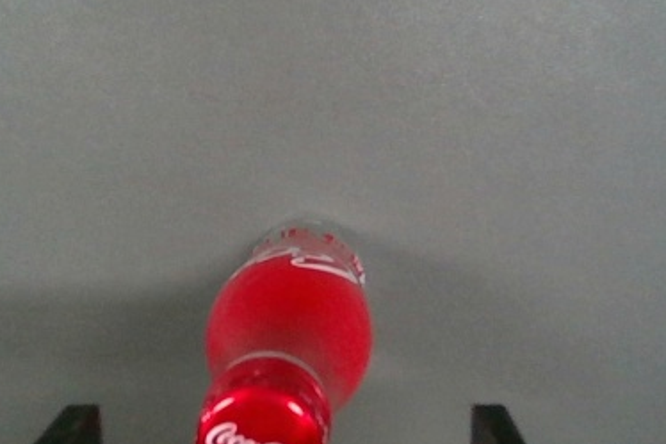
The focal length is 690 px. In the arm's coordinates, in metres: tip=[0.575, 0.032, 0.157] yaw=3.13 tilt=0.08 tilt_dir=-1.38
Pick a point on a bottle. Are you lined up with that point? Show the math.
Bottle: pixel (287, 327)
Where the gripper would land: (278, 422)
Error right in the image ≈ -0.001 m
Error up in the image ≈ 0.010 m
Image right, in the arm's axes = (cos(yaw), sin(yaw)) = (cos(3.13), sin(3.13)) = (-1.000, 0.012)
Image up, in the arm's axes = (-sin(yaw), cos(yaw)) = (-0.012, -1.000)
Move = error right × image right + error up × image up = -0.001 × (-1.000, 0.012) + 0.010 × (-0.012, -1.000) = (0.001, -0.010) m
Target = tip + move = (0.575, 0.032) + (0.001, -0.010) = (0.576, 0.022) m
Length of the move = √(0.001² + (-0.010)²) = 0.010 m
Lined up (within 0.02 m)? 0.010 < 0.02, so yes
